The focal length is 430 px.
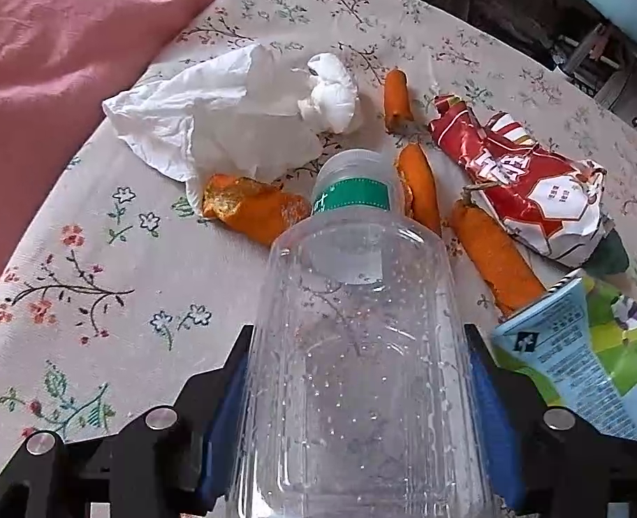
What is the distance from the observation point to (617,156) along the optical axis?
1.160 feet

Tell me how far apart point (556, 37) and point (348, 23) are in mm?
1282

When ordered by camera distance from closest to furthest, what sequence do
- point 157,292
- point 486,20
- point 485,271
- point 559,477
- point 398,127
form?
point 559,477 → point 157,292 → point 485,271 → point 398,127 → point 486,20

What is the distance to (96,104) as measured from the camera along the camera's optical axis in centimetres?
19.1

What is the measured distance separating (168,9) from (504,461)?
286 millimetres

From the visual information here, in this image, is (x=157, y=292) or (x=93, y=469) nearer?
(x=93, y=469)

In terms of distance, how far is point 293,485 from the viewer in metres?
0.080

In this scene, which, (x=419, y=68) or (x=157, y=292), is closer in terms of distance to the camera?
(x=157, y=292)

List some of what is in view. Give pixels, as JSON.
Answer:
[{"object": "clear bottle", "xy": [359, 366]}]

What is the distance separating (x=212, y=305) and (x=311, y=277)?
0.205 ft

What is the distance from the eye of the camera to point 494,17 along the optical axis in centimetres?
110.0

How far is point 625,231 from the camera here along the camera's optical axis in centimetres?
28.8

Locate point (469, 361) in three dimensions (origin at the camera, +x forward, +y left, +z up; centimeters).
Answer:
(10.2, -3.8, -2.6)

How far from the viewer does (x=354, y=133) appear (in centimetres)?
24.4

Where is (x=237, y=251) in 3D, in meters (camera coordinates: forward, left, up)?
(0.179, 0.034, 0.003)

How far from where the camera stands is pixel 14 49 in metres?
0.162

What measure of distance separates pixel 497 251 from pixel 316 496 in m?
0.169

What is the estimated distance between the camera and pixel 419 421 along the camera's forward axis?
8.9 cm
